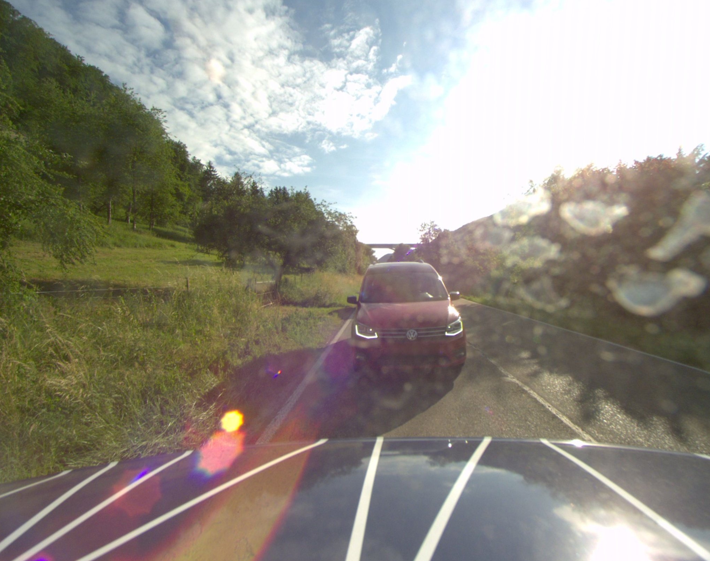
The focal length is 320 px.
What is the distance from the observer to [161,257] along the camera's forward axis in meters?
30.7

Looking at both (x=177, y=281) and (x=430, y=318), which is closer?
(x=430, y=318)

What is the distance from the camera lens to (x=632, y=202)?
11.5 metres

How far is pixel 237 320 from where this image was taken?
31.2 feet

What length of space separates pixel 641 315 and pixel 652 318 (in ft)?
2.62

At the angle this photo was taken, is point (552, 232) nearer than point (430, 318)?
No

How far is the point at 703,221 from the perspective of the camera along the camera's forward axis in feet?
25.7

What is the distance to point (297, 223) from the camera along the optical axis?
20.9 m

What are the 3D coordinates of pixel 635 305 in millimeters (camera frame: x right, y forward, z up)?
(10628, 11186, -935)

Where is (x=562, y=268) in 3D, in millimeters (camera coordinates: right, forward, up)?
(9262, 13413, 517)

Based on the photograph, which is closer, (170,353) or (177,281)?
(170,353)

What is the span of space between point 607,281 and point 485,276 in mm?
10104

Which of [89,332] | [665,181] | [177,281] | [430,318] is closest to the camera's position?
[430,318]

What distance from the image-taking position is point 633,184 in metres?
11.3

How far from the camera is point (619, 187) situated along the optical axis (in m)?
11.7

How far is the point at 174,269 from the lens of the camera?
26305 mm

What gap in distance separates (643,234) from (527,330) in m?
7.12

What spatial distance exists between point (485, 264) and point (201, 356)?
75.1ft

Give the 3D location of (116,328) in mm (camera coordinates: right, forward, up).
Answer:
(-4126, 5959, -833)

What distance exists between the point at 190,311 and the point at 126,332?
1935 millimetres

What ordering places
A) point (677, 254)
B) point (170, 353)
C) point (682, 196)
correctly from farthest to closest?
point (682, 196), point (677, 254), point (170, 353)

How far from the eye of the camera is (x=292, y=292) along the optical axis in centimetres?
1906

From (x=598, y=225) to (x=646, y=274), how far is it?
3122mm
